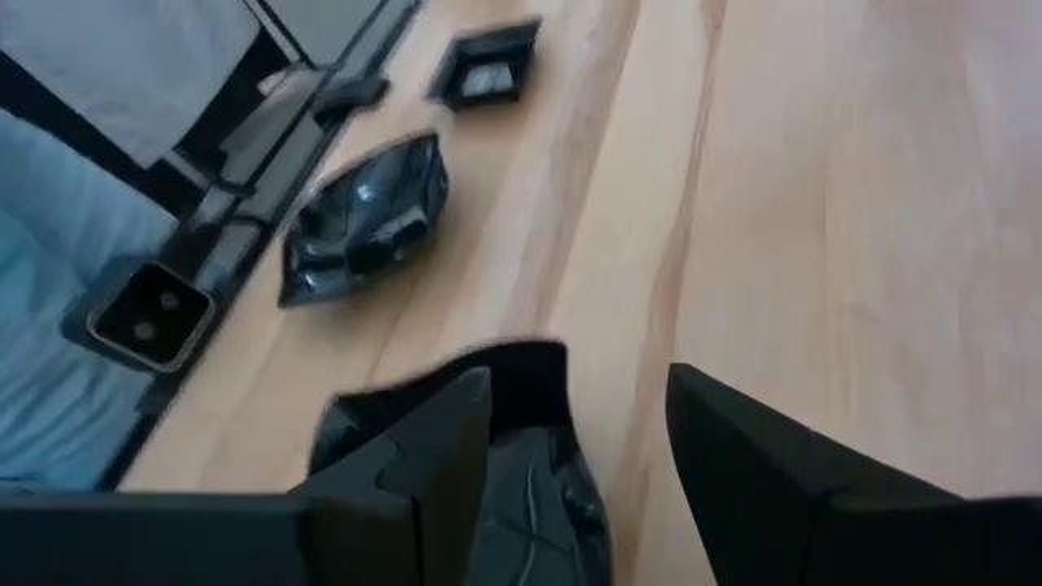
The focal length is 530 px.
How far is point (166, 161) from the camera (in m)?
2.01
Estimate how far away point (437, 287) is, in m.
0.24
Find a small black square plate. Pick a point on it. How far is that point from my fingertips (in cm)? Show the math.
Where the fingertips would meet: pixel (574, 386), depth ≈ 10.9 cm
Small black square plate: pixel (485, 64), depth ≈ 31.3 cm
Ahead = object depth - fingertip depth = 31.3 - 10.9 = 20.4 cm
Right of the fingertips ≈ -3.3 cm
Down from the fingertips ≈ -15.7 cm
Straight-line distance = √(ahead² + right² + down²) = √(20.4² + (-3.3)² + (-15.7)²) = 26.0 cm
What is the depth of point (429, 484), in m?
0.06
